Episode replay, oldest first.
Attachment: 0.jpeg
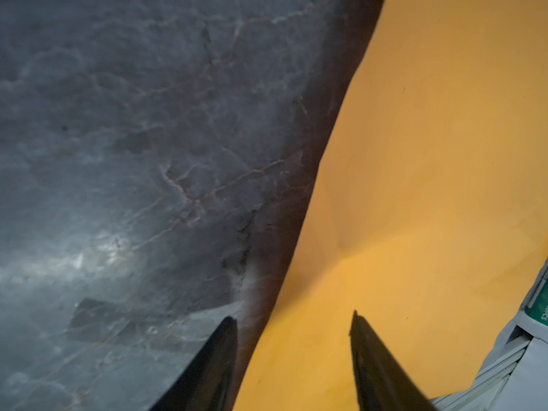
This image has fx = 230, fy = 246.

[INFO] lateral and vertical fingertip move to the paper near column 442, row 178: 7.9 centimetres to the right and 4.2 centimetres up
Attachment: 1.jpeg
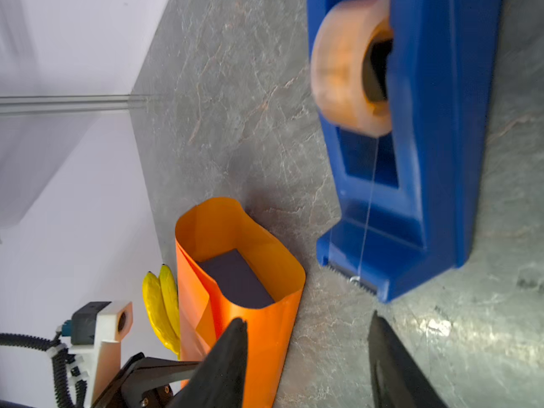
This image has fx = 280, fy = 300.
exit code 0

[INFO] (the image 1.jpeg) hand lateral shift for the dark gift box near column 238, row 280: 8.1 centimetres to the left
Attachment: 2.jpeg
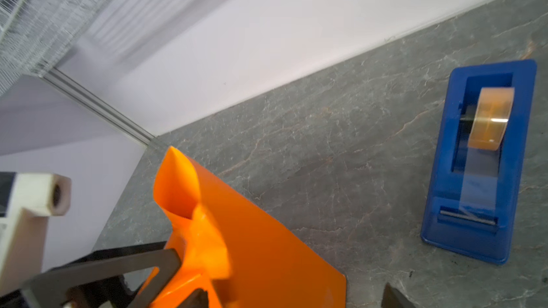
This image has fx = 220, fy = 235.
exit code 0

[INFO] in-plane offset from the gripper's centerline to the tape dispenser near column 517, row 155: 16.6 centimetres to the right and 2.6 centimetres up
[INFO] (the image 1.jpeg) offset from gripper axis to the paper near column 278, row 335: 2.5 centimetres to the left and 16.5 centimetres down
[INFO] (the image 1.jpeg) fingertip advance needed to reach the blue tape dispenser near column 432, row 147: 3.7 centimetres
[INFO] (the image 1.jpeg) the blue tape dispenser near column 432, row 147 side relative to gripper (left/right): right
